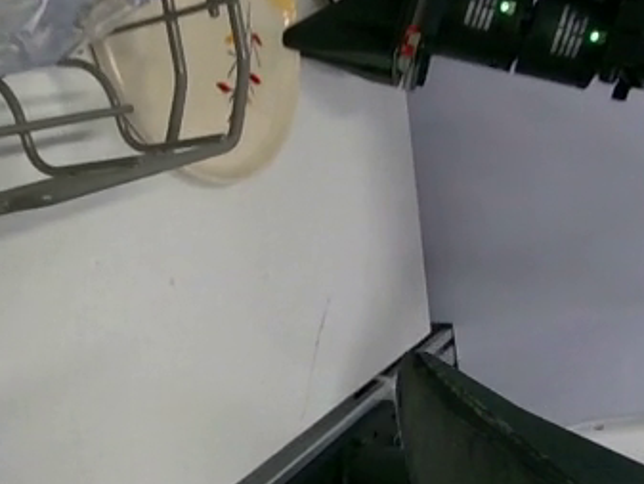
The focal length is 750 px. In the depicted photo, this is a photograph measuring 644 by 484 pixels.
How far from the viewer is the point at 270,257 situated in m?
0.51

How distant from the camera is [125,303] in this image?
38.2 cm

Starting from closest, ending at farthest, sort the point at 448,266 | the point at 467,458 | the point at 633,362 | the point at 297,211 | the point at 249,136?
1. the point at 467,458
2. the point at 249,136
3. the point at 297,211
4. the point at 633,362
5. the point at 448,266

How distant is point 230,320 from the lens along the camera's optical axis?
468mm

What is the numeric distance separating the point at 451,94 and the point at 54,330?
554 millimetres

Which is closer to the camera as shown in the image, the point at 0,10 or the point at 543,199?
the point at 0,10

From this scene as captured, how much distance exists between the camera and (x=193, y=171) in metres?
0.43

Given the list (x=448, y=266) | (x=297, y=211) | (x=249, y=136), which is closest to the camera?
(x=249, y=136)

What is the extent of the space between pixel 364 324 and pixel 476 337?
22.7 centimetres

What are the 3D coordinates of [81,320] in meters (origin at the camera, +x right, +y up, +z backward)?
(-0.118, -0.038, -0.354)

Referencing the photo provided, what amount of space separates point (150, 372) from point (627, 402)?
55.1 cm

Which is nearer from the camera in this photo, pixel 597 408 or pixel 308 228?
pixel 308 228

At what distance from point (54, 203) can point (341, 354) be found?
1.053 ft

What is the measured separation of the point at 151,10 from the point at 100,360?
0.624 feet

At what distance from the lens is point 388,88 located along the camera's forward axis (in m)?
0.71

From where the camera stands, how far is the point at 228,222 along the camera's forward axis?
47.0 cm

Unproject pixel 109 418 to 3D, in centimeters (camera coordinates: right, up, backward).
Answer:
(-10.8, -9.0, -36.7)

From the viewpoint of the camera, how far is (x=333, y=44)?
0.52 metres

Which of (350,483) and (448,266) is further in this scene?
(448,266)

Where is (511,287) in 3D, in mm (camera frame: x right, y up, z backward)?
(192, -48, -802)

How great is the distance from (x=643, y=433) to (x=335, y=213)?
264mm

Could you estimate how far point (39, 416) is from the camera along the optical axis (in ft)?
1.07

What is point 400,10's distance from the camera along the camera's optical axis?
20.12 inches
